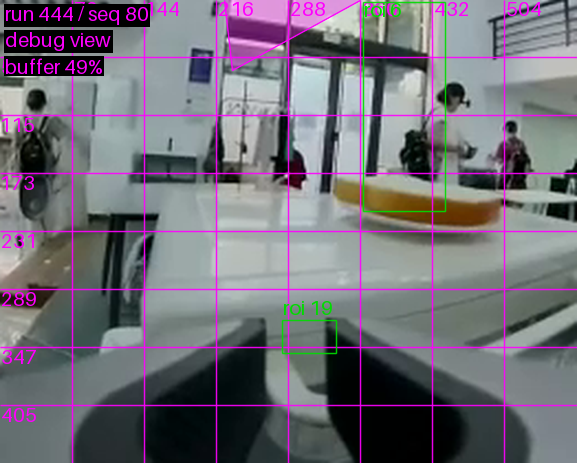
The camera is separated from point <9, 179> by 3.64 m.
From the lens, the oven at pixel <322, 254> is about 0.20 m away.
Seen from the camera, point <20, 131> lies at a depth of 2.58 m.
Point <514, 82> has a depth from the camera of 4.49 m.
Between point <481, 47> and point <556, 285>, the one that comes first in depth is point <556, 285>.
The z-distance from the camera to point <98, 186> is 3.47 m.
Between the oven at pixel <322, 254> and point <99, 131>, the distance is 3.95 m.
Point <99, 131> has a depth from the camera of 3.33 m.
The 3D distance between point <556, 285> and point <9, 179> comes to 5.22 m.
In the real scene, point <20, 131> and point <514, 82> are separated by 6.84 m, point to point.
